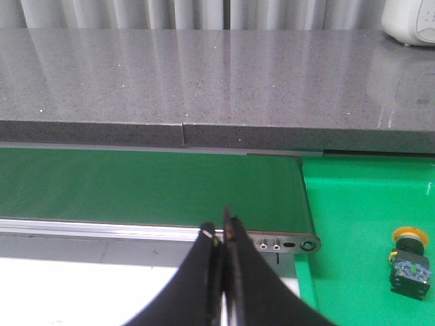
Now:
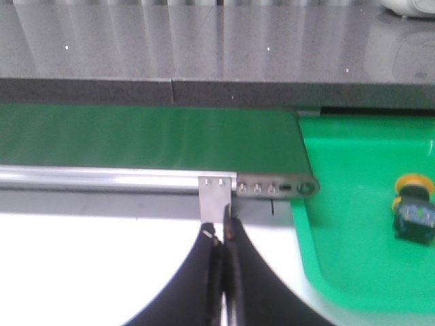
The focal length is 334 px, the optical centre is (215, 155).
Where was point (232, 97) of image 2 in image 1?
[239, 140]
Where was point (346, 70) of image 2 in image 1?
[348, 113]
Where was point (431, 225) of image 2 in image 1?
[424, 281]
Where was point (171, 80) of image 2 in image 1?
[182, 124]
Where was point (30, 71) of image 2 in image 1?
[50, 114]
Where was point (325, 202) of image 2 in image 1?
[327, 249]
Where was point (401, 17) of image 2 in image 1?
[403, 45]
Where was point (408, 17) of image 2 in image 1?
[410, 46]
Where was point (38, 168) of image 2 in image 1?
[62, 222]
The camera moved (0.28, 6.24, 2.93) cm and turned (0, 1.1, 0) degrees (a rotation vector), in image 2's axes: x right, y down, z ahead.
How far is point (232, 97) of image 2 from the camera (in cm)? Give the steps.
In image 1: (239, 140)
Lens distortion: small
Without the rotation = (239, 140) rotated by (0, -1.1, 0) degrees = (233, 140)
Disparity in y = 140 − 97 = 43 px
Pixels from centre = 140 − 155 = -15 px
Depth = (focal length × move down − pixels from centre × move ahead) / disparity = (334 × 6.24 − (-15) × 2.93) / 43 = (2084.16 − (-43.95)) / 43 = 2128.11 / 43 = 49.5 cm
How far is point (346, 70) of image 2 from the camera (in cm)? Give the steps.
In image 1: (348, 113)
Lens distortion: small
Without the rotation = (348, 113) rotated by (0, -1.1, 0) degrees = (341, 113)
Disparity in y = 113 − 70 = 43 px
Pixels from centre = 113 − 155 = -42 px
Depth = (focal length × move down − pixels from centre × move ahead) / disparity = (334 × 6.24 − (-42) × 2.93) / 43 = (2084.16 − (-123.06)) / 43 = 2207.22 / 43 = 51.3 cm
